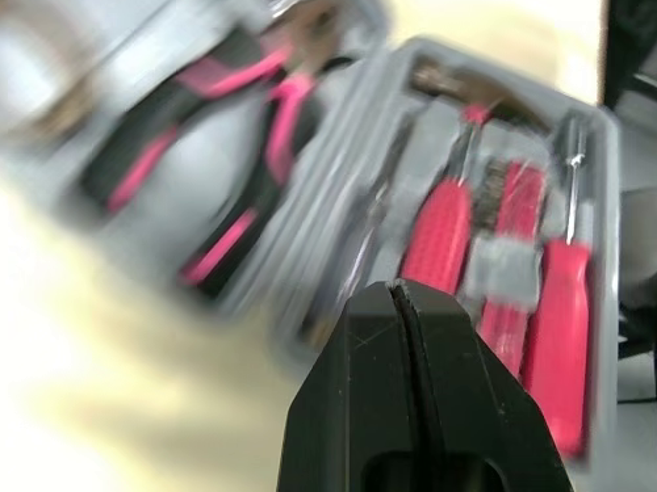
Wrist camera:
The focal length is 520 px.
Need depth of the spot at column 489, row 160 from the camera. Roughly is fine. Around 23 cm
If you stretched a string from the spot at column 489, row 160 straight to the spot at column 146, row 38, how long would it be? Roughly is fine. Around 15 cm
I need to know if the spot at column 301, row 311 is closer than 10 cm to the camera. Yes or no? No
